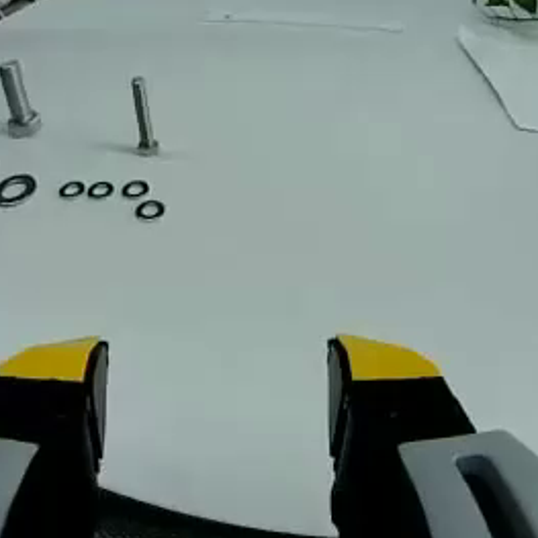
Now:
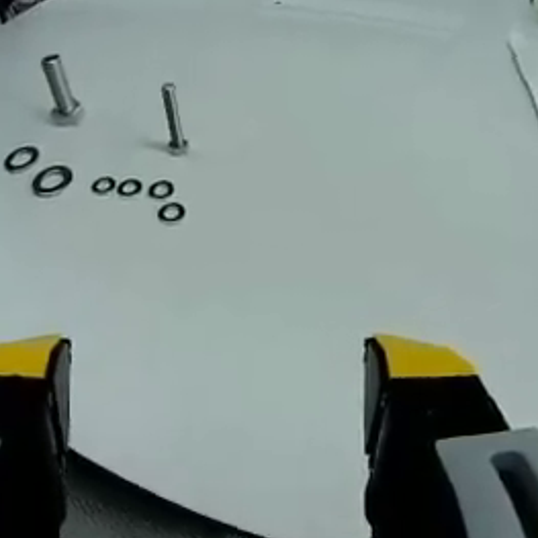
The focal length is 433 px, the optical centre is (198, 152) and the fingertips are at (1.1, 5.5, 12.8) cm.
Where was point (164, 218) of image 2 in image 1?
[142, 215]
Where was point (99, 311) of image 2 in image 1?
[81, 315]
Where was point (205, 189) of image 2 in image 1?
[181, 186]
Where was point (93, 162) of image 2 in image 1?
[57, 169]
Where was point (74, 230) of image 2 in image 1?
[42, 237]
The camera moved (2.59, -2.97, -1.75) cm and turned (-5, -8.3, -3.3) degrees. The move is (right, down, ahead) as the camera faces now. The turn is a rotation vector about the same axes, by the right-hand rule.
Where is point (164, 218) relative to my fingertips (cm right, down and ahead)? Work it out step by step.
In image 1: (142, 215)
Lens distortion: small
Corrected for the turn = (142, 215) rotated by (5, 8.3, 3.3) degrees = (203, 175)
Disparity in y = 175 - 218 = -43 px
Pixels from centre = 175 - 152 = 23 px
Depth = (focal length * move down - pixels from centre * move ahead) / disparity = (433 * (-2.97) - 23 * (-1.75)) / (-43) = (-1286.01 - (-40.25)) / (-43) = -1245.76 / (-43) = 29.0 cm
Right of the camera = (x - centre x) * depth / focal length = (164 - 198) * 29.0 / 433 = -2.3 cm
Down from the camera = (y - centre y) * depth / focal length = (218 - 152) * 29.0 / 433 = 4.4 cm
From the fingertips = (right, down, depth) - fingertips = (-2.3, 4.4, 29.0) - (1.1, 5.5, 12.8) = (-3.4, -1.1, 16.2) cm
Would closing now pinch that exact spot? no
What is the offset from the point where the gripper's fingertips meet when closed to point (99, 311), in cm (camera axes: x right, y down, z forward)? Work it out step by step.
In image 1: (81, 315)
Lens distortion: significant, but it mostly cancels in the depth
Corrected for the turn = (81, 315) rotated by (5, 8.3, 3.3) degrees = (141, 264)
Disparity in y = 264 - 311 = -47 px
Pixels from centre = 264 - 152 = 112 px
Depth = (focal length * move down - pixels from centre * move ahead) / disparity = (433 * (-2.97) - 112 * (-1.75)) / (-47) = (-1286.01 - (-196)) / (-47) = -1090.01 / (-47) = 23.2 cm
Right of the camera ≈ -5.7 cm
Down from the camera ≈ 9.2 cm
From the fingertips = (right, down, depth) - fingertips = (-5.7, 9.2, 23.2) - (1.1, 5.5, 12.8) = (-6.8, 3.7, 10.4) cm
Would closing now pinch that exact spot? no
